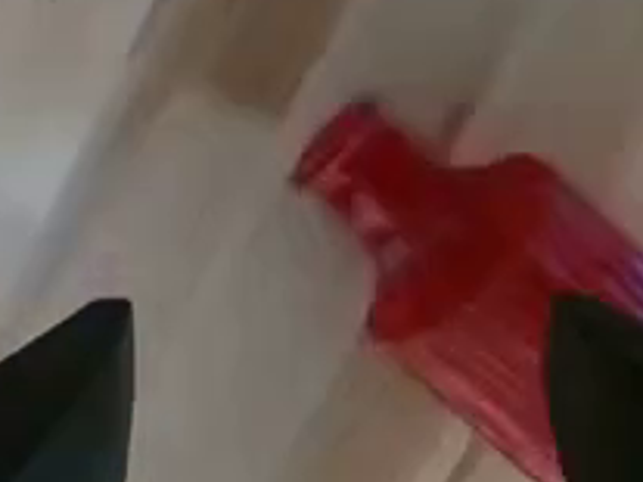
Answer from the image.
I want to know how far the red vase near (507,306) is from the spot at pixel (104,88). Answer: 11.4 centimetres.
Estimate depth: the spot at pixel (156,144). Answer: 25.8 centimetres.
Estimate how far the spot at pixel (424,452) lies from the spot at pixel (318,163) in the physical scene. Answer: 8.8 centimetres.
